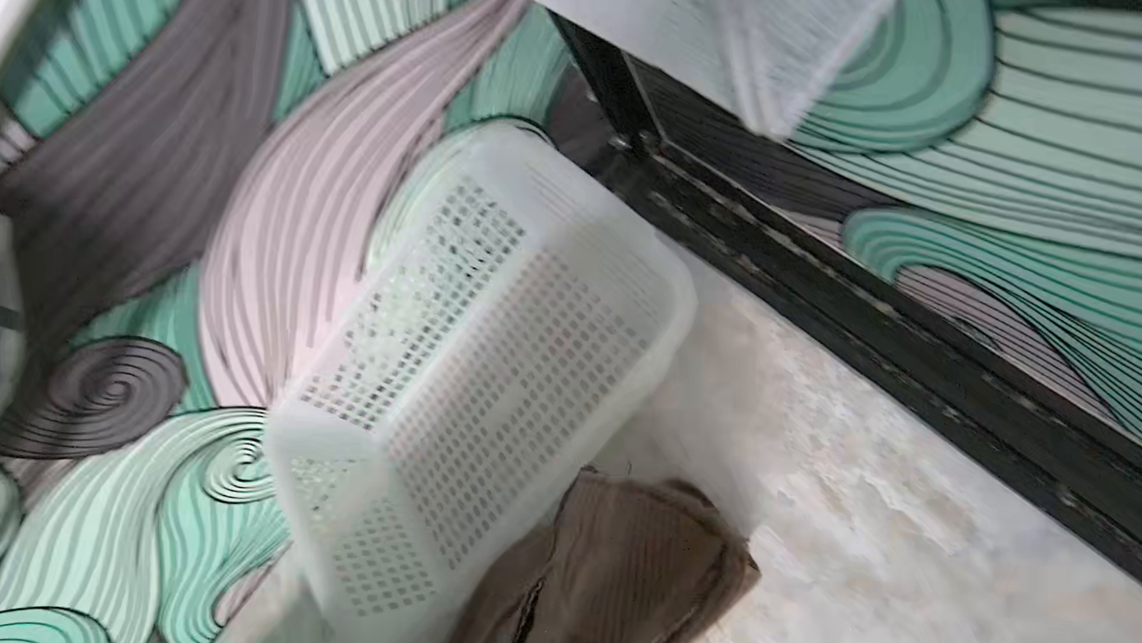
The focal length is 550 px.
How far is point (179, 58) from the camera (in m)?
0.33
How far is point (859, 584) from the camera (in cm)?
34.6
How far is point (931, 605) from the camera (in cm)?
32.6
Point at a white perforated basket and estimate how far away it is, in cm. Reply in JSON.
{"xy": [512, 331], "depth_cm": 52.4}
